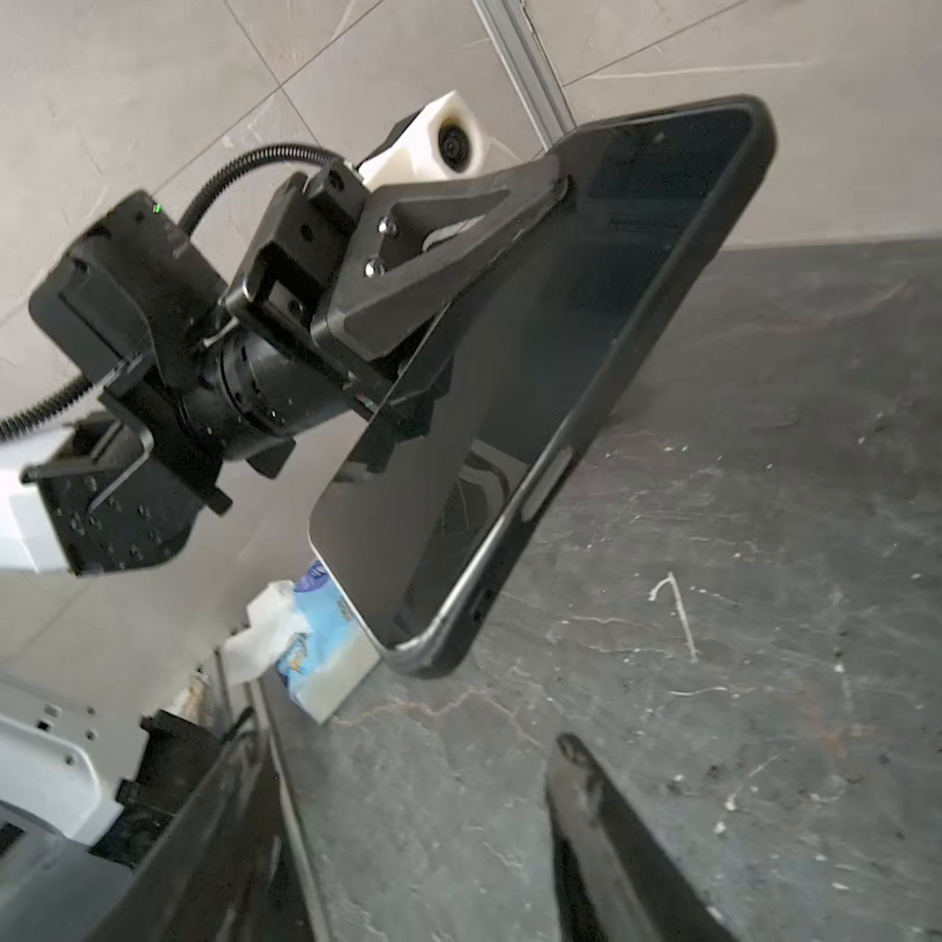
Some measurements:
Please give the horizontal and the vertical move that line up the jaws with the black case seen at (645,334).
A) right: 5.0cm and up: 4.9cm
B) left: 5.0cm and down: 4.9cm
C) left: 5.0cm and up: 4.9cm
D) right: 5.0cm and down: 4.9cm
A
